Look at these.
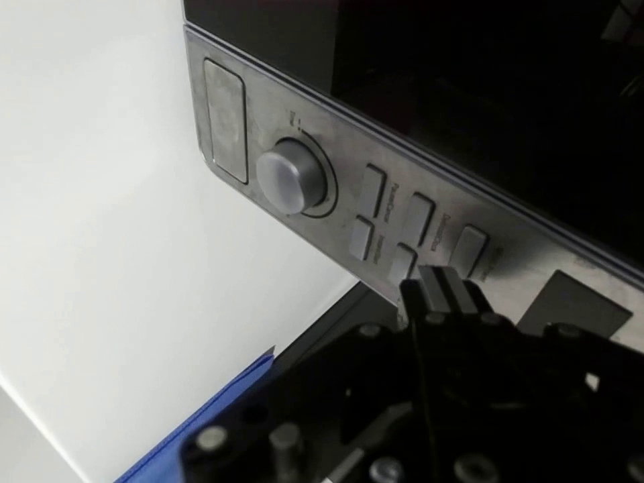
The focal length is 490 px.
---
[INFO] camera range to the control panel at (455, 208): 6.1 inches
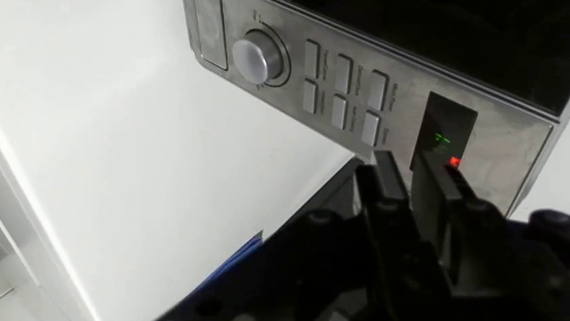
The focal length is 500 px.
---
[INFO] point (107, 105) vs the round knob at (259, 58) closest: the round knob at (259, 58)
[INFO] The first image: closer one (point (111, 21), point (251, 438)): point (251, 438)
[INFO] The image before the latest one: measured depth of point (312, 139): 7.4 inches
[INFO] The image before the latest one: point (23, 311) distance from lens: 9.5 inches
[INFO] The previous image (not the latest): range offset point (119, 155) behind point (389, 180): 2.4 inches
